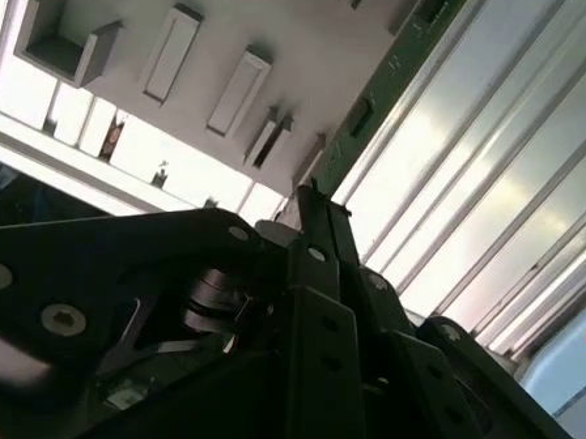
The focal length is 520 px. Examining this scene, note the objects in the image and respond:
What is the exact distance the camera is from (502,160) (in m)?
0.354

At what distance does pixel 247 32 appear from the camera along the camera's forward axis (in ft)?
1.020

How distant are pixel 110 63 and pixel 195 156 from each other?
7.8 centimetres

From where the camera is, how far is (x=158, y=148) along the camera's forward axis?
1.160 feet

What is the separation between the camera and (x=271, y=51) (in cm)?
31.6

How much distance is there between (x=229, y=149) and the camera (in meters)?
0.345

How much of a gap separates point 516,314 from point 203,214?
1.198ft

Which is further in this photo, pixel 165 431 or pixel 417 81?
pixel 417 81

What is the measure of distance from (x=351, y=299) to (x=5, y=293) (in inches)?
3.04

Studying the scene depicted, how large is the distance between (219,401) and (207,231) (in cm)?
4.5

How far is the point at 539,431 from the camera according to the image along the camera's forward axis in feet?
0.321

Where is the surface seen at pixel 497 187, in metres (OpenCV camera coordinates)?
(0.142, -0.022, 0.363)

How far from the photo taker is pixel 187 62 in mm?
318

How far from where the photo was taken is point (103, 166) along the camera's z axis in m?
0.360

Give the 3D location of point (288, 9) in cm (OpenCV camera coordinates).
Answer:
(-0.3, -12.1, 30.5)

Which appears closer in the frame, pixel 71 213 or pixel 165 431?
pixel 165 431

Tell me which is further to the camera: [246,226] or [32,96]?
[32,96]

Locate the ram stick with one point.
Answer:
[402,58]
